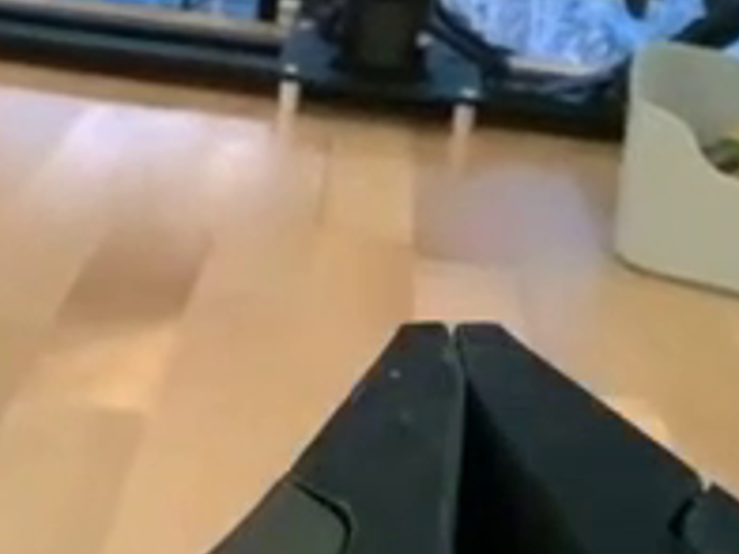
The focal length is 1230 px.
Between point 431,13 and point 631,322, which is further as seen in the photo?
point 431,13

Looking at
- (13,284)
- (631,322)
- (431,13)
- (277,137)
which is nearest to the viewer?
(13,284)

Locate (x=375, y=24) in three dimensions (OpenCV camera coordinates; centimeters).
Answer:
(0.3, -15.5, 73.8)

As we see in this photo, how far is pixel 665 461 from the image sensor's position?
0.08 metres

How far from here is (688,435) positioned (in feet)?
1.52

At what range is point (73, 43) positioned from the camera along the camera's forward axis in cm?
75.0

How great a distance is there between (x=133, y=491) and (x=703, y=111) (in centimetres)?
41.7

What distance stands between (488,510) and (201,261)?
45.4 centimetres

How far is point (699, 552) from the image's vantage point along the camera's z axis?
6.7cm

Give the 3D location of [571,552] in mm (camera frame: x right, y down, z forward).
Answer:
(11, 15, 71)

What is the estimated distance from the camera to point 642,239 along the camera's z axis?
58.2cm

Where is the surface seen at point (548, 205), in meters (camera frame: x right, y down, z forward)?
(0.094, -0.039, 0.652)

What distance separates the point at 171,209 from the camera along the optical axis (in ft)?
1.90

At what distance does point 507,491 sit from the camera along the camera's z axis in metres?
0.08

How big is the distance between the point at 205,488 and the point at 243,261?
165mm

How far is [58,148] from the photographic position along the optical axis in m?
0.63

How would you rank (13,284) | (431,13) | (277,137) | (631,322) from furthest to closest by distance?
(431,13) → (277,137) → (631,322) → (13,284)

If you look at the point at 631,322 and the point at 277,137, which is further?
the point at 277,137

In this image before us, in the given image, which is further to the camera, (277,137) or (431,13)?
(431,13)

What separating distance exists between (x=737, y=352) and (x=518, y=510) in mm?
471

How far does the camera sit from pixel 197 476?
0.40 metres

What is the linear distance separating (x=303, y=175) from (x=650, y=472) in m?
0.57

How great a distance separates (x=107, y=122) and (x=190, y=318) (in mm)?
225
